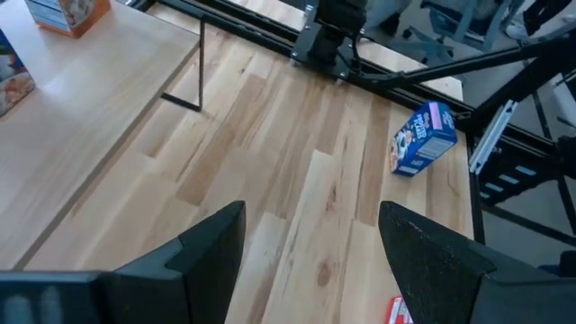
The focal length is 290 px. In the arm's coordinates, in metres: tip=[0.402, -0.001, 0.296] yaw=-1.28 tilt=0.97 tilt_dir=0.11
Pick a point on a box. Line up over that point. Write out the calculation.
Box: pixel (425, 139)
Spot straight below the gripper: (237, 316)
Error right in the image ≈ 0.256 m
Error up in the image ≈ 0.241 m
Image right, in the arm's axes = (cos(yaw), sin(yaw)) = (cos(-1.28), sin(-1.28)) = (0.287, -0.958)
Image up, in the arm's axes = (-sin(yaw), cos(yaw)) = (0.958, 0.287)
Move = error right · image right + error up · image up = 0.256 · (0.287, -0.958) + 0.241 · (0.958, 0.287) = (0.304, -0.176) m
Goal = tip + move = (0.402, -0.001) + (0.304, -0.176) = (0.706, -0.177) m
Distance to move = √(0.304² + (-0.176)²) = 0.351 m
Already lined up (within 0.02 m)? 0.351 ≥ 0.02, so no
